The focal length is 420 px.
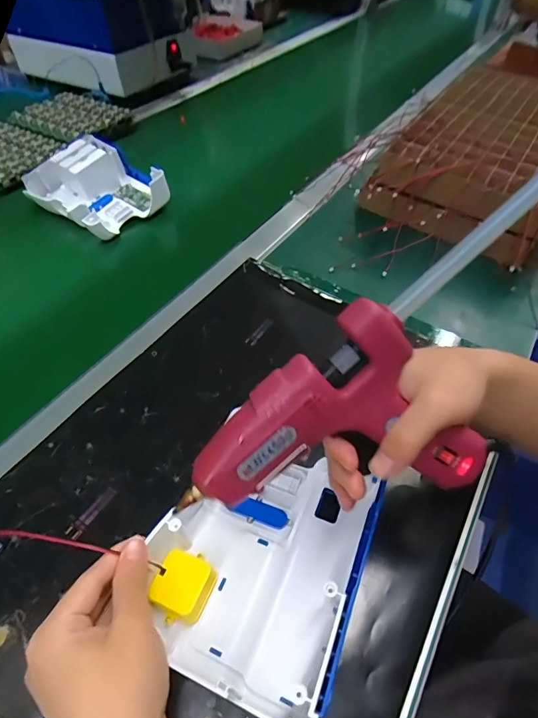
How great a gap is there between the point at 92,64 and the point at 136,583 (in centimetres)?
98.7

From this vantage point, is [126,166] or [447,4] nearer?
[126,166]

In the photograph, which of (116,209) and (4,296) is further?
(4,296)

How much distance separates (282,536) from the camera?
1.066ft

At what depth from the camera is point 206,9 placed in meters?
1.307

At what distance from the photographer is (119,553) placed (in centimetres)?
28.0

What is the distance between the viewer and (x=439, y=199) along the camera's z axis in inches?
23.11

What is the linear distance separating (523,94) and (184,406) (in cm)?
79.7

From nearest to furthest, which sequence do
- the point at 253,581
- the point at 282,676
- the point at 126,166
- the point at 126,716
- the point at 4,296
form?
the point at 126,716 → the point at 282,676 → the point at 253,581 → the point at 126,166 → the point at 4,296

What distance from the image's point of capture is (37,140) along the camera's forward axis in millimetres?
746

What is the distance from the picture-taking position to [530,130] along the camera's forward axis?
2.117 ft

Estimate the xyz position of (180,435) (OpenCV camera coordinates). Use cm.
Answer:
(-8.5, 7.3, 40.6)

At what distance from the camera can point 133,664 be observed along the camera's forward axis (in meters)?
0.232

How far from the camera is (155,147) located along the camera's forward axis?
111.2 cm

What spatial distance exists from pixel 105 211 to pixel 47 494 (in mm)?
423

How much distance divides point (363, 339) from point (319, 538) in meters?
0.177

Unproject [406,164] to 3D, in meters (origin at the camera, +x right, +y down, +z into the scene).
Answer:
(0.187, -0.263, 0.575)

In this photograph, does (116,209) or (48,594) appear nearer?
(48,594)

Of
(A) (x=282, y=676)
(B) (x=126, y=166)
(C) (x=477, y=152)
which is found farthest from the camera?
(B) (x=126, y=166)

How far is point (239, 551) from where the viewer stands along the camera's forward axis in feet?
1.051

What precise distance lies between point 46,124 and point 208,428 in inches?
27.99

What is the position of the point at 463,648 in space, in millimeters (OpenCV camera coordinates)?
(199, 297, 435)

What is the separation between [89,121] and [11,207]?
0.235 metres
